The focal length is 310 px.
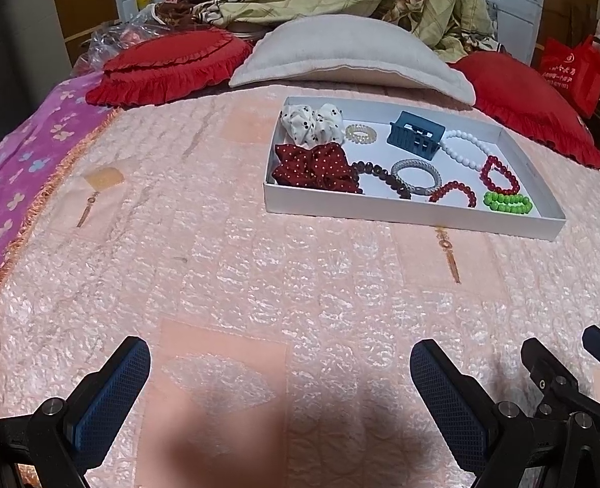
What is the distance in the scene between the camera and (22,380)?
16.3 centimetres

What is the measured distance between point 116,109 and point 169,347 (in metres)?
0.507

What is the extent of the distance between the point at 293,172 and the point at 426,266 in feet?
0.490

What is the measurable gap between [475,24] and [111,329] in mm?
1280

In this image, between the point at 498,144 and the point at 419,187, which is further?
the point at 498,144

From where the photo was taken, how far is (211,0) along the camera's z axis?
0.757 m

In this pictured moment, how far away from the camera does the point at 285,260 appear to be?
0.255m

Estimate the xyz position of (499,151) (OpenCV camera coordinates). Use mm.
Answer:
(310, -144, 399)

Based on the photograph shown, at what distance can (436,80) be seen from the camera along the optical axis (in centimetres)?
44.5

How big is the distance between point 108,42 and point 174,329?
0.925 meters

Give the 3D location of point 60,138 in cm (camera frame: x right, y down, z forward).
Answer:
(-44.2, -20.6, 43.8)

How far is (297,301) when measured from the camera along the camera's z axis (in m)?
0.231

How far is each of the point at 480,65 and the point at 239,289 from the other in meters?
0.675

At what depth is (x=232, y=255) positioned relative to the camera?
0.258 meters

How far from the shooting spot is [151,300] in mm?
226

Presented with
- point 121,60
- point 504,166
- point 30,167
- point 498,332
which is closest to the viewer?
point 498,332

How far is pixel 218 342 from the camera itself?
20.7 cm

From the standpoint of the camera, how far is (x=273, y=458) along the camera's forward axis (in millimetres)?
155

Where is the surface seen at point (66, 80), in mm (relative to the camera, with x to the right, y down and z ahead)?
(-662, -487, 629)

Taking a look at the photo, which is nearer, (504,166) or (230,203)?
(230,203)

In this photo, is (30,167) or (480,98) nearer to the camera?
(30,167)

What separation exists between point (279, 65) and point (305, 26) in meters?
0.117

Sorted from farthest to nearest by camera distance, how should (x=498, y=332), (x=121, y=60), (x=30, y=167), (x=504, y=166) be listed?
1. (x=121, y=60)
2. (x=30, y=167)
3. (x=504, y=166)
4. (x=498, y=332)
